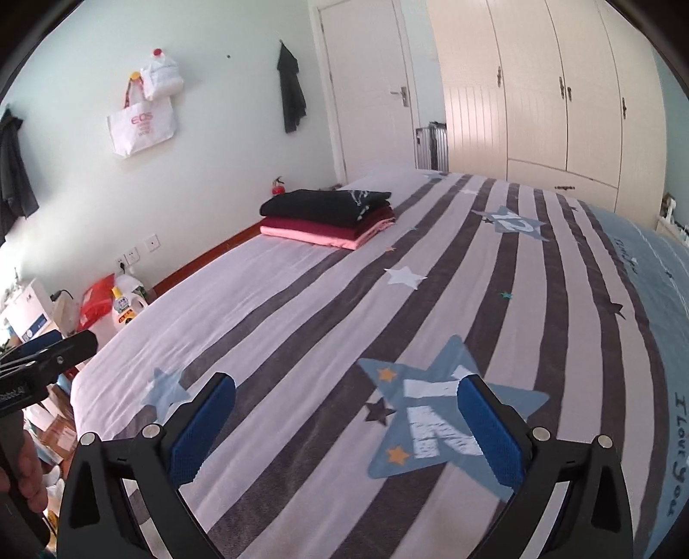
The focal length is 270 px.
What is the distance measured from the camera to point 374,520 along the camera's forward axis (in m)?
0.145

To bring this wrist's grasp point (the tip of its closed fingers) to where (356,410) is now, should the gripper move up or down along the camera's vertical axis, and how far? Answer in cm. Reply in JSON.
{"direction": "down", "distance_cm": 7.3}

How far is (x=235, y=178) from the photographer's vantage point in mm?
1667

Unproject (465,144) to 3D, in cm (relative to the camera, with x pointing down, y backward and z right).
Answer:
(-88.3, -127.2, 70.6)

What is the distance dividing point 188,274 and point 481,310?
1720mm

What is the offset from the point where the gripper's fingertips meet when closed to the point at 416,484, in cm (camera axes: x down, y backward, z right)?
(11.5, -3.6, 5.5)

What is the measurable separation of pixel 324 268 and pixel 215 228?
5.054 ft

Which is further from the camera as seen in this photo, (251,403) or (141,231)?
(141,231)

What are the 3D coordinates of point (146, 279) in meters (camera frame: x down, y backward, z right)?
(-0.090, -1.307, -1.241)

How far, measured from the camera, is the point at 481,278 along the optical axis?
0.364 meters

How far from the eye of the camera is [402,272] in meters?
0.408

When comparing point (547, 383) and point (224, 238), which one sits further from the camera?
point (224, 238)

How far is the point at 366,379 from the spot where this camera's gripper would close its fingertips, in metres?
0.142

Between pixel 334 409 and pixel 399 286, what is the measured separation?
20.7cm

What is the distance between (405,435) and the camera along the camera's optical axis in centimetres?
20.4

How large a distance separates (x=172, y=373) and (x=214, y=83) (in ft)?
6.323

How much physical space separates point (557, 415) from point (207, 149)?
6.512 feet

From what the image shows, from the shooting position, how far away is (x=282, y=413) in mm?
239

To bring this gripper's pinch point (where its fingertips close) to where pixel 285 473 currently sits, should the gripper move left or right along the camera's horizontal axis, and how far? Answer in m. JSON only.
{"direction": "left", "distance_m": 0.053}

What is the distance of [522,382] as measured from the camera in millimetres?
215

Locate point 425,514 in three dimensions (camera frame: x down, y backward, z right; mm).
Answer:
(167, -143, 60)

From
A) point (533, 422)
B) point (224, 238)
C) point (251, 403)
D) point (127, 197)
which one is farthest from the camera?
point (224, 238)

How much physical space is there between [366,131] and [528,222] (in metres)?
2.055

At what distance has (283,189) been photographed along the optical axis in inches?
77.61

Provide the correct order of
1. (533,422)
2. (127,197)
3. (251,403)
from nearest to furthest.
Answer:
(533,422)
(251,403)
(127,197)

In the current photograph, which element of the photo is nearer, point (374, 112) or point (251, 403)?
point (251, 403)

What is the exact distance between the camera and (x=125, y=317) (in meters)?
0.950
